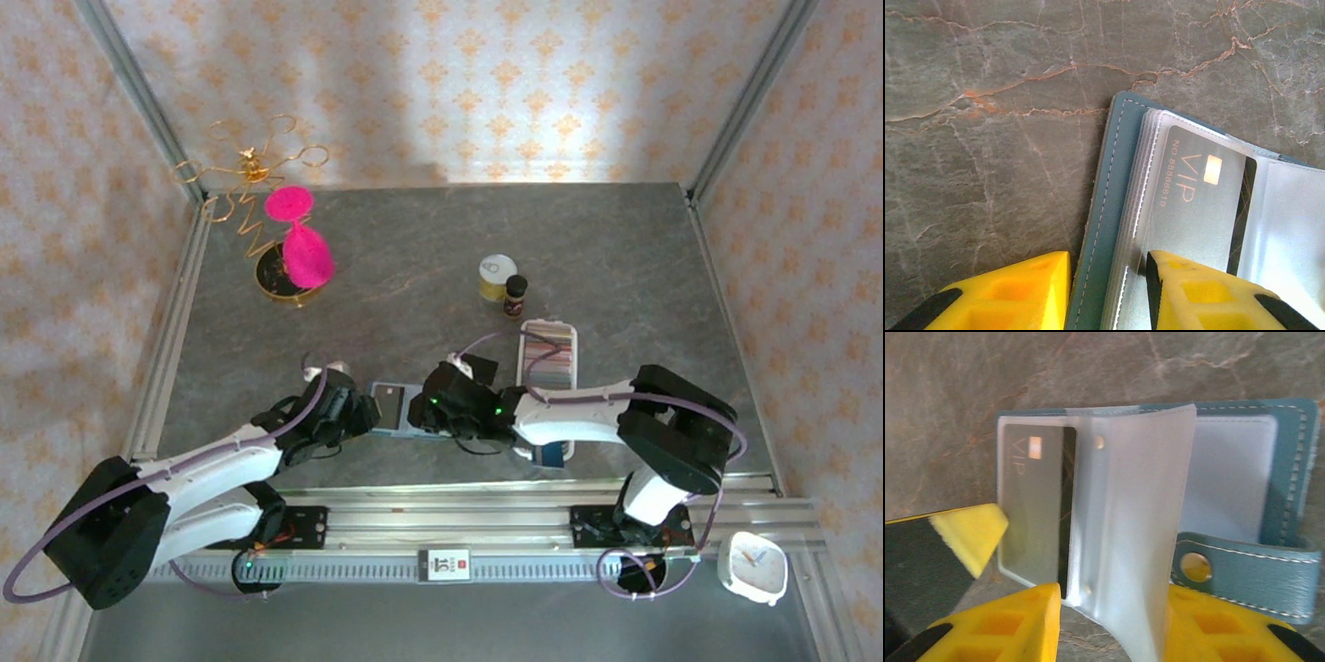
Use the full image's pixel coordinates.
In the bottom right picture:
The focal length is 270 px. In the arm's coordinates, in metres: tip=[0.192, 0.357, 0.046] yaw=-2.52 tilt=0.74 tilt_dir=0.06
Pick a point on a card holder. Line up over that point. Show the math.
Card holder: pixel (1291, 490)
Where the gripper would land: (1135, 580)
Error right in the image ~ 0.049 m
Error up in the image ~ 0.037 m
Image right, in the arm's axes = (cos(yaw), sin(yaw)) = (cos(-2.52), sin(-2.52)) = (-0.813, -0.582)
Image up, in the arm's axes = (-sin(yaw), cos(yaw)) = (0.582, -0.813)
Move = error right * image right + error up * image up = 0.049 * (-0.813, -0.582) + 0.037 * (0.582, -0.813) = (-0.018, -0.059) m
Target = tip + move = (0.192, 0.357) + (-0.018, -0.059) = (0.174, 0.298) m
Length of the move = sqrt((-0.018)**2 + (-0.059)**2) = 0.062 m
Lined up to begin with (within 0.02 m)? 0.062 >= 0.02, so no
